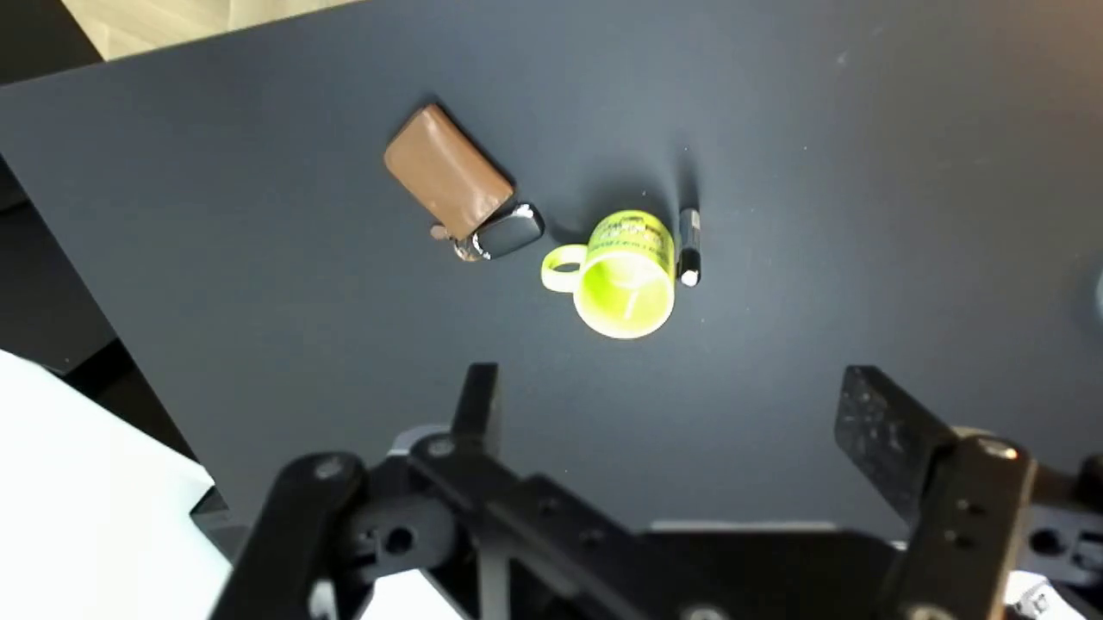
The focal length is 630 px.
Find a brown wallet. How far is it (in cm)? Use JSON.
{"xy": [434, 160], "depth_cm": 58.8}
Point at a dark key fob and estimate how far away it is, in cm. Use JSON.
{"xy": [511, 229], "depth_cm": 62.5}
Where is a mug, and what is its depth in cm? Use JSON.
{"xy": [618, 285], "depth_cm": 63.7}
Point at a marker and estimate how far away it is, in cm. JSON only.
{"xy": [691, 216], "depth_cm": 57.2}
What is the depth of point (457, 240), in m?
0.634
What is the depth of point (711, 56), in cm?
52.5
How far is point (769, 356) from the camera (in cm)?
67.0
